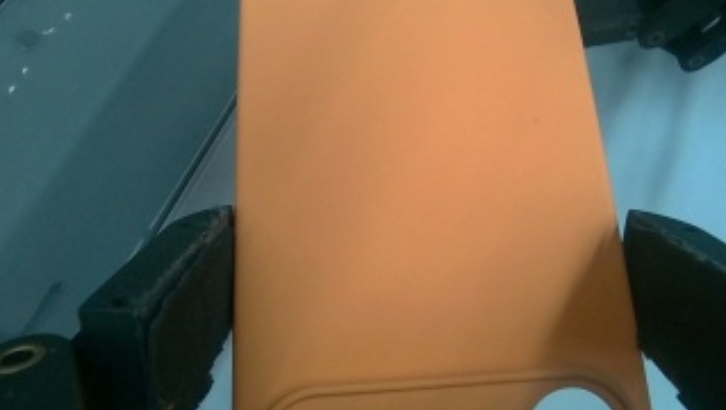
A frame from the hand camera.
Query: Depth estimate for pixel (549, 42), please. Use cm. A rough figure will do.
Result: The depth is 9 centimeters.
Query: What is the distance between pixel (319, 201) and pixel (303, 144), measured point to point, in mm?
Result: The distance is about 11 millimeters.
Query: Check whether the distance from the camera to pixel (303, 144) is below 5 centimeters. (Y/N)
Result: N
